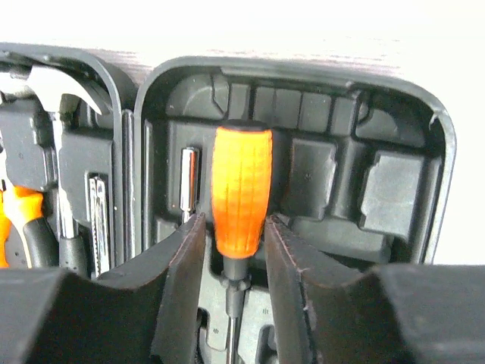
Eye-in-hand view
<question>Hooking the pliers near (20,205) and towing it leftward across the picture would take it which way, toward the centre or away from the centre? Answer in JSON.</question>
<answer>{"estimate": "away from the centre"}</answer>
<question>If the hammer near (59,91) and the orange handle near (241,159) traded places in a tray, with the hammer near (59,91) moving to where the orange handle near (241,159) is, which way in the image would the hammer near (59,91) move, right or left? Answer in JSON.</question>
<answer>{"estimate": "right"}</answer>
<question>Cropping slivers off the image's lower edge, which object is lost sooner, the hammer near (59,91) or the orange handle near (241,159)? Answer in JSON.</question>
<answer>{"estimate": "the orange handle"}</answer>
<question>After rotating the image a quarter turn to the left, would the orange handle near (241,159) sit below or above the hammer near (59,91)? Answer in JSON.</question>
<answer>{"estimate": "above"}</answer>
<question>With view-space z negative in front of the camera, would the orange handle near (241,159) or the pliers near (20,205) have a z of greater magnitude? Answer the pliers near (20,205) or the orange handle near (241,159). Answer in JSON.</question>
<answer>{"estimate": "the pliers"}</answer>
